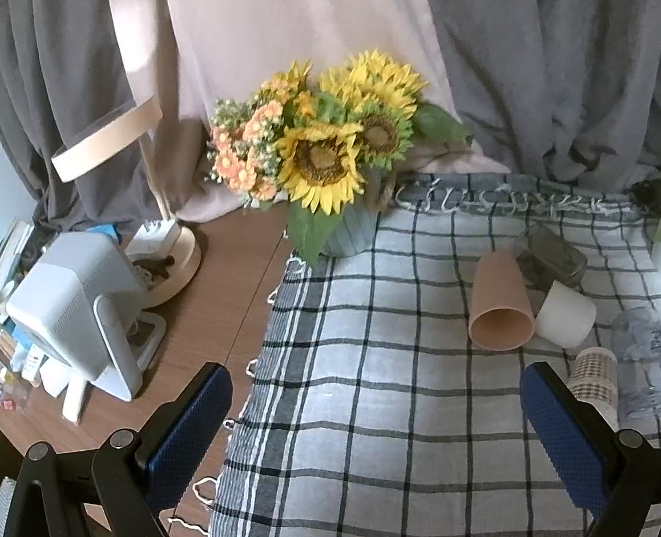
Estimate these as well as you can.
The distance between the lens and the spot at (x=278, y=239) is 23 in.
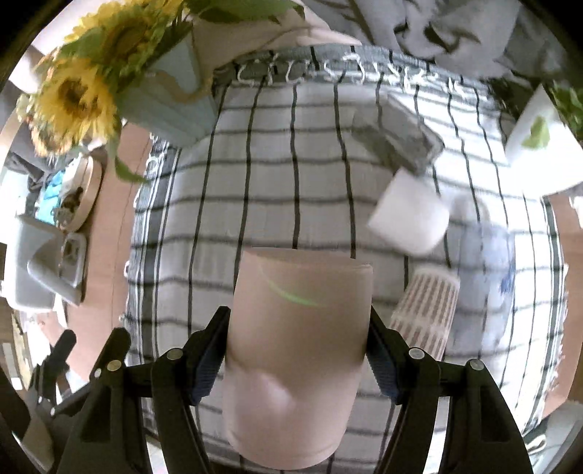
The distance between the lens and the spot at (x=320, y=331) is 3 in.
